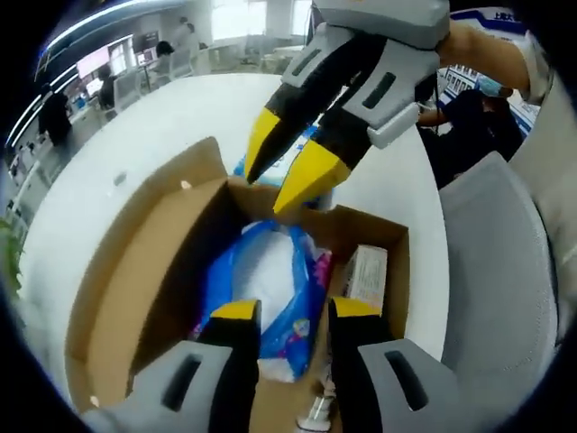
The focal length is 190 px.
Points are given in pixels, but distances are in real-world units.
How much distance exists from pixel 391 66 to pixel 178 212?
0.19 meters

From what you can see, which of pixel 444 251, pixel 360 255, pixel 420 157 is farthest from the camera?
pixel 420 157

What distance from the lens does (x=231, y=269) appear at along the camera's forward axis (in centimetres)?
13.8

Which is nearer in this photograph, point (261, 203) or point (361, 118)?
point (361, 118)

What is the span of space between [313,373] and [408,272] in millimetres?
126

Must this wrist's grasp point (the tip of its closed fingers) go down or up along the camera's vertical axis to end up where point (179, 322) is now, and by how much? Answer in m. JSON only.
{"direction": "down", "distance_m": 0.033}

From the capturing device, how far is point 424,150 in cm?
37.8

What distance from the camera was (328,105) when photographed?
11.1 cm

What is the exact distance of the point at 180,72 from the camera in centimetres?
187.9

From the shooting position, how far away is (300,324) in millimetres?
120

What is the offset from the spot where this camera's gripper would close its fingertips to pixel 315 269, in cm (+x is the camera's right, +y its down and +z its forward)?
(1.9, -0.5, 3.1)

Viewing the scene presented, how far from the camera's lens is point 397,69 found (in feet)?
0.21

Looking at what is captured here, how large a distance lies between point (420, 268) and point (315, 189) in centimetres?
20.4

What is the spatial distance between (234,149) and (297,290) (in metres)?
0.27

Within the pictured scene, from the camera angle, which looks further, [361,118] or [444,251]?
[444,251]

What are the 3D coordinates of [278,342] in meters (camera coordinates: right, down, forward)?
(-0.013, 0.092, 0.115)

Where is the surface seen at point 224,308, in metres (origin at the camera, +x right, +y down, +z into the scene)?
(-0.039, 0.051, 0.089)

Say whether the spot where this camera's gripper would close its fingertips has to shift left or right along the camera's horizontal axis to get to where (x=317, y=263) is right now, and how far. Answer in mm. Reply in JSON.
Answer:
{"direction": "right", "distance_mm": 22}

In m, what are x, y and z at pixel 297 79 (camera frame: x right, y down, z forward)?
(0.001, -0.083, 0.096)

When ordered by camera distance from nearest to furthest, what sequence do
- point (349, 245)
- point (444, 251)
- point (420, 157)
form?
point (349, 245)
point (444, 251)
point (420, 157)

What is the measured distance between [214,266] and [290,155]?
0.567 feet

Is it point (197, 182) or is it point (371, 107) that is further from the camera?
point (197, 182)

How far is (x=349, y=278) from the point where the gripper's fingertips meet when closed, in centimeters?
5.4

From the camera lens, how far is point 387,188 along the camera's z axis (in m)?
0.28

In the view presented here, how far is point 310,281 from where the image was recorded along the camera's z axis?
13.6 cm

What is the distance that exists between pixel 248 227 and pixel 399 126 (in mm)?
146

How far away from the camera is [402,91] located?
0.218ft
